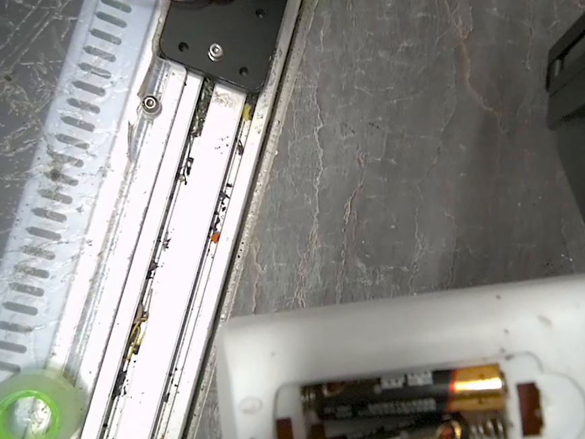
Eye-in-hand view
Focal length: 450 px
the batteries at <408, 388> z-depth:
10.0 centimeters.
measured depth of the tabletop at <419, 95>:
34.9 centimeters.
lens-to-remote control at <489, 326> distance:
9.8 centimeters.
distance camera to the spot at pixel <3, 359>:
28.4 centimeters.
